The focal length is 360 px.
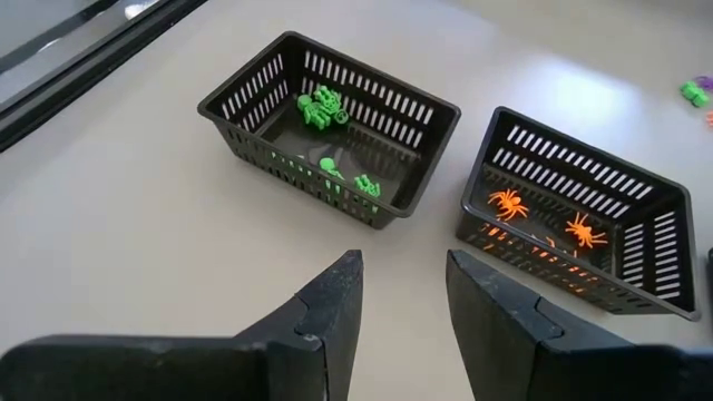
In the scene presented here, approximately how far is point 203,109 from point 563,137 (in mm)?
270

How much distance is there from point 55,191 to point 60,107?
8.3cm

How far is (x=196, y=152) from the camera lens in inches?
11.34

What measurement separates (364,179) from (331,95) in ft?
0.280

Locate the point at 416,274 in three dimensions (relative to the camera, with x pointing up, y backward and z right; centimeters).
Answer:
(-5.1, -26.3, 4.1)

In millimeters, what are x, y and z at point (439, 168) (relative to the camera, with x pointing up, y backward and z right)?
(32, -321, 71)

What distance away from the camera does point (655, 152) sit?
38.1 centimetres

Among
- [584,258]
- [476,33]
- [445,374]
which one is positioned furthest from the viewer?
[476,33]

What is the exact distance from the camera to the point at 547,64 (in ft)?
1.432

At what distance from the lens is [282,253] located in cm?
25.5

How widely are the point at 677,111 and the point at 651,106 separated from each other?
3.5cm

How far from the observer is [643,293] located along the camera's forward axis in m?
0.223

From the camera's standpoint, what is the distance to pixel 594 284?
243 millimetres

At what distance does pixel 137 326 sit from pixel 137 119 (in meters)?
0.172

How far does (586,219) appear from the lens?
0.308m

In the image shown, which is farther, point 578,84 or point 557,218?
point 578,84

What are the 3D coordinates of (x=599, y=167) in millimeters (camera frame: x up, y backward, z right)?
(29, -285, 191)

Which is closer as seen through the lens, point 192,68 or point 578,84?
point 192,68

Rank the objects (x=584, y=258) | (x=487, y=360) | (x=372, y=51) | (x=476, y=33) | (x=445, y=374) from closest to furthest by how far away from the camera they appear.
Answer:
(x=487, y=360) < (x=445, y=374) < (x=584, y=258) < (x=372, y=51) < (x=476, y=33)

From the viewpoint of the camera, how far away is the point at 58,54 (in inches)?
12.55

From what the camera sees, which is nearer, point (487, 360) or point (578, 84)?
point (487, 360)

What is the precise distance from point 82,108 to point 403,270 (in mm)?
289

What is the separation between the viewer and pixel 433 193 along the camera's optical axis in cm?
30.5
